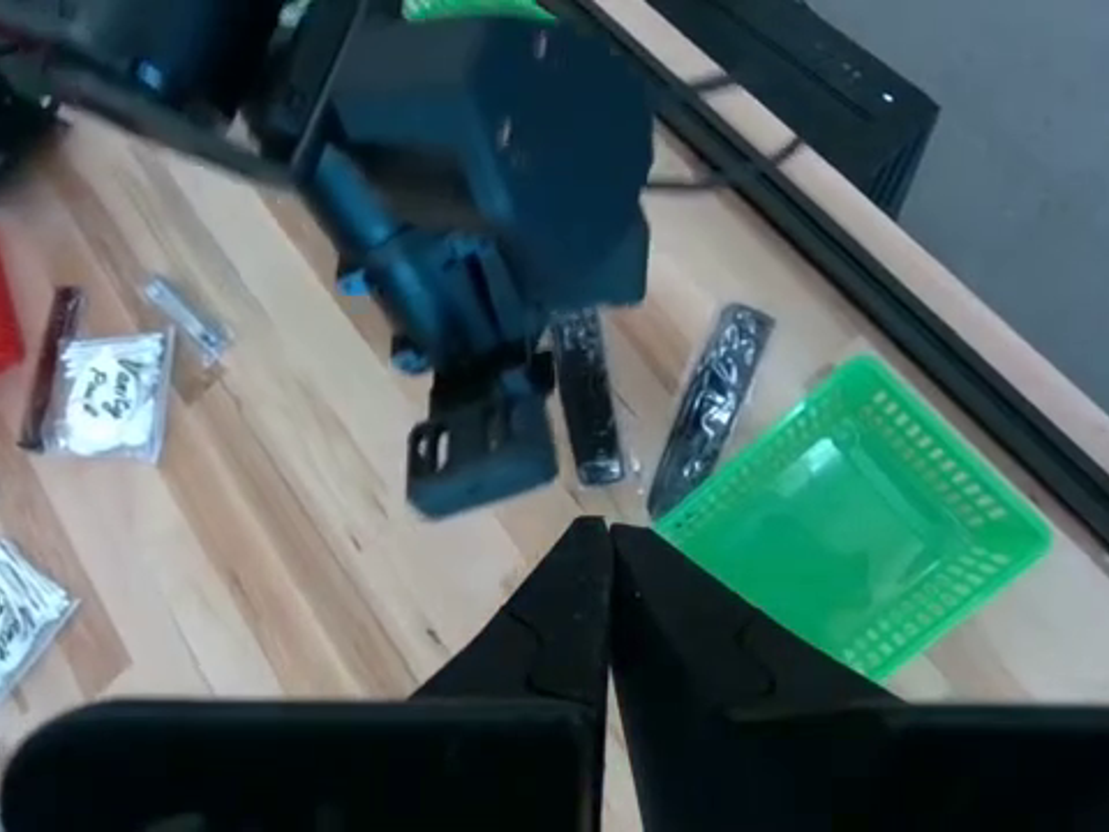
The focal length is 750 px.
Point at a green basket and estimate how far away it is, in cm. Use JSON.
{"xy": [856, 523], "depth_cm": 38.4}
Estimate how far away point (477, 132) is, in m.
0.19
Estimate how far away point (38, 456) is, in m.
0.55
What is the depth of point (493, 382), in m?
0.29
